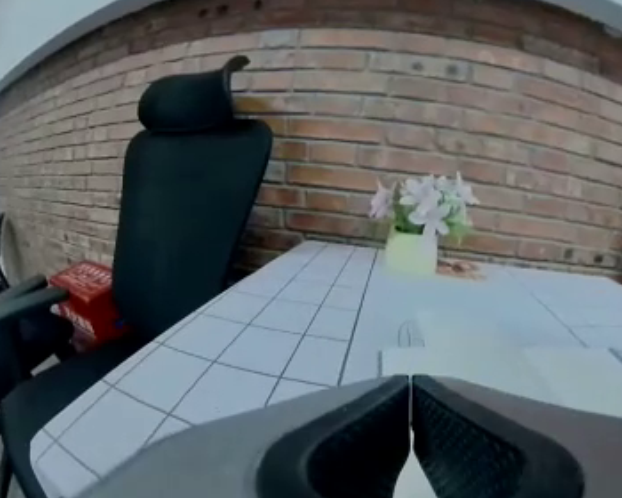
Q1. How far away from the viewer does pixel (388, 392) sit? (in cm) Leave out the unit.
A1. 9.1

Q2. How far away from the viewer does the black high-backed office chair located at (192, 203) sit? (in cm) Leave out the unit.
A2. 56.6

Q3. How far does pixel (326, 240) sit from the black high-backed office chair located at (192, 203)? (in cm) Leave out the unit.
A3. 32.4

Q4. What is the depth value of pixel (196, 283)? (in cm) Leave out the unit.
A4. 54.7

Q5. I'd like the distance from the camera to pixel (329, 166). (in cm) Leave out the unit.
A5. 65.7

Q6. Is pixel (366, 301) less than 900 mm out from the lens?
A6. Yes.

